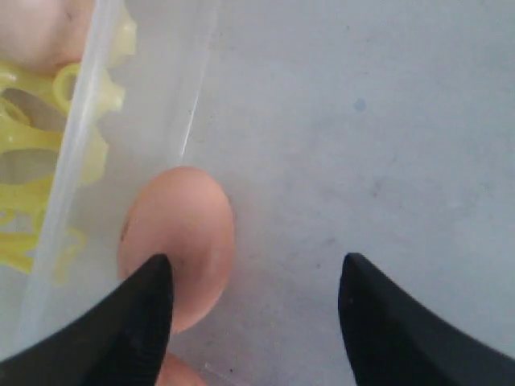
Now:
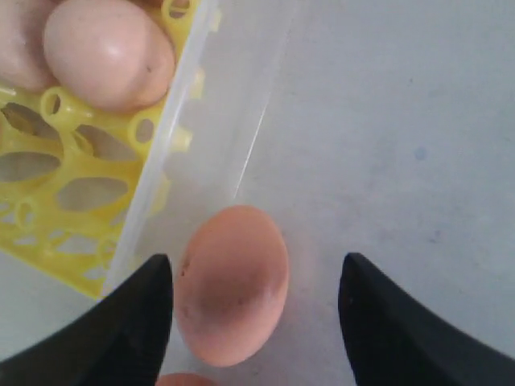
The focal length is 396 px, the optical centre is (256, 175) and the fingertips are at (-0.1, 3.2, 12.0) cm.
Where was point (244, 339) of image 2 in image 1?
[191, 304]
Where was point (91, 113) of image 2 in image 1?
[14, 75]
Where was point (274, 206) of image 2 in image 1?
[220, 168]
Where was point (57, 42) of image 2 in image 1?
out of view
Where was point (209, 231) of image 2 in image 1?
[149, 194]
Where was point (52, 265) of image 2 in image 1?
out of view
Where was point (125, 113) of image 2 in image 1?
[51, 72]
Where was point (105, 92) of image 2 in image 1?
[22, 43]
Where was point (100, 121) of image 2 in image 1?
[28, 84]
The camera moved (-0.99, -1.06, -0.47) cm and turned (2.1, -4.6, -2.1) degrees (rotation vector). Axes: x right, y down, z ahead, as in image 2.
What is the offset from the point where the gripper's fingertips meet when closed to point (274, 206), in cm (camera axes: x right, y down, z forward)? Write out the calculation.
In image 1: (220, 168)
Lens distortion: small
Corrected for the turn = (220, 168) rotated by (-2.1, 4.6, 2.1) degrees = (252, 182)
Parallax in y = 182 - 206 = -24 px
Pixels from centre = 182 - 175 = 7 px
Depth = (focal length * move down - pixels from centre * move ahead) / parallax = (396 * (-1.06) - 7 * (-0.47)) / (-24) = (-419.76 - (-3.29)) / (-24) = -416.47 / (-24) = 17.4 cm
Right of the camera = (x - centre x) * depth / focal length = (274 - 256) * 17.4 / 396 = 0.8 cm
Down from the camera = (y - centre y) * depth / focal length = (206 - 175) * 17.4 / 396 = 1.4 cm
From the fingertips = (right, down, depth) - fingertips = (0.8, 1.4, 17.4) - (-0.1, 3.2, 12.0) = (0.9, -1.8, 5.4) cm
Would closing now pinch that exact spot? no
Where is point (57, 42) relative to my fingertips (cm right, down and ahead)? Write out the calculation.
In image 1: out of view, so can't triangulate
Estimated depth: about 13.0 cm
Right of the camera = (x - centre x) * depth / focal length = (57 - 256) * 13.0 / 396 = -6.5 cm
Down from the camera = (y - centre y) * depth / focal length = (42 - 175) * 13.0 / 396 = -4.4 cm
From the fingertips = (right, down, depth) - fingertips = (-6.5, -4.4, 13.0) - (-0.1, 3.2, 12.0) = (-6.4, -7.6, 1.0) cm
Would closing now pinch that exact spot? no
